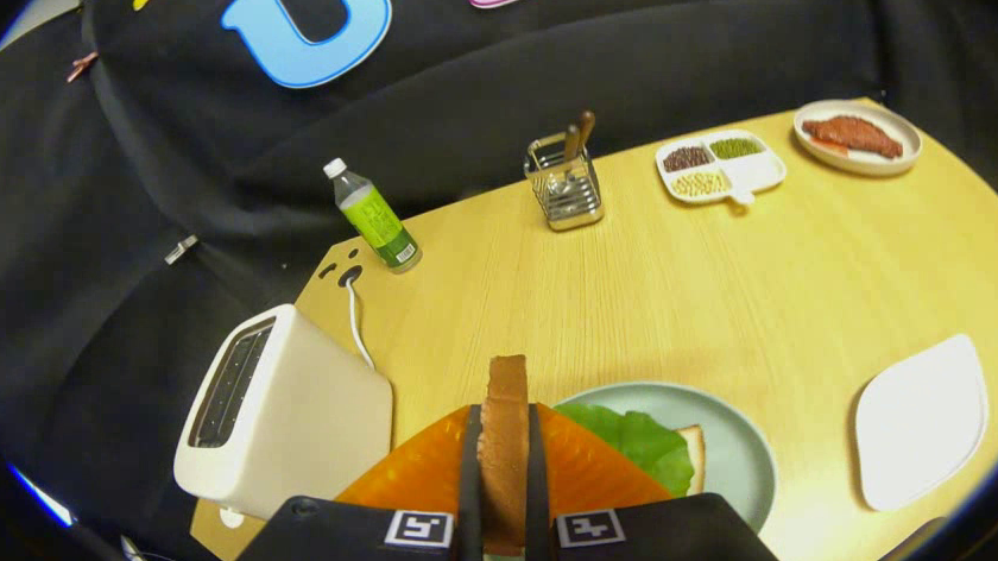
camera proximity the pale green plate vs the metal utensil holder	the pale green plate
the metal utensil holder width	80 mm
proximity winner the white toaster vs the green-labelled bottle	the white toaster
